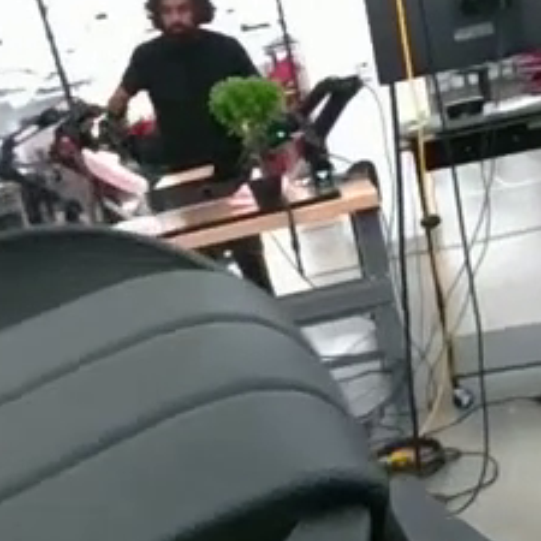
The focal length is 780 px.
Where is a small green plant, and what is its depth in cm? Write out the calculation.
Location: (246, 97)
Opposite edges: (228, 80), (272, 130)
Span in the image = √((272 - 228)² + (130 - 80)²) = 67 px
True span ≈ 20.3 cm
Distance = focal length × true span / span in the image = 780 × 20.3 / 67 = 236.3 cm
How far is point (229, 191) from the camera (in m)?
2.79
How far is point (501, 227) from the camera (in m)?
4.67
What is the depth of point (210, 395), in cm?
11.3
